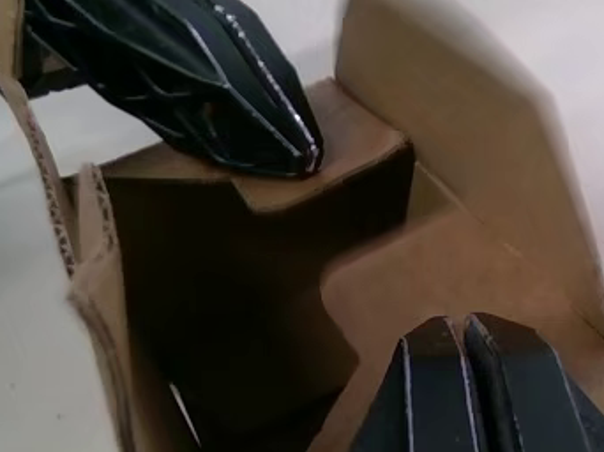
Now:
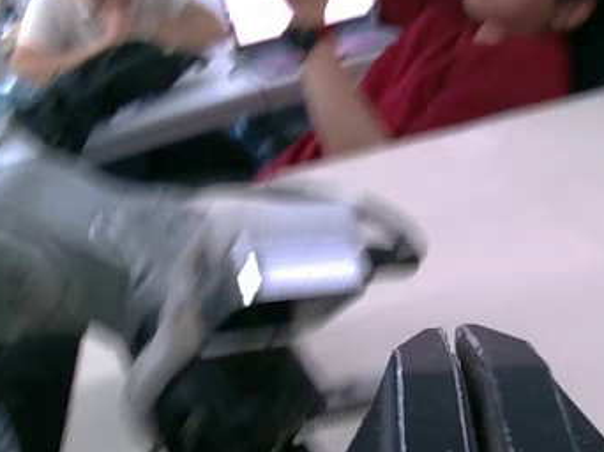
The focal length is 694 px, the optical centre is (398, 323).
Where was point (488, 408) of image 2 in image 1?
on the gripper
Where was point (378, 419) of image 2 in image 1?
on the gripper
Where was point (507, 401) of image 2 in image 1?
on the gripper
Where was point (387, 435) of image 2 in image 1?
on the gripper
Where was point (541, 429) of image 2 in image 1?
on the gripper
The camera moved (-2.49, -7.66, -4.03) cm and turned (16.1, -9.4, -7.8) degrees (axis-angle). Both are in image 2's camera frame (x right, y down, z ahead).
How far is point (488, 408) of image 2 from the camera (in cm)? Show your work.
In image 1: it moves with the camera, so can't triangulate
Estimated depth: about 7.3 cm
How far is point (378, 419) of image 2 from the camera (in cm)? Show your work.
In image 1: it moves with the camera, so can't triangulate
Estimated depth: about 7.3 cm
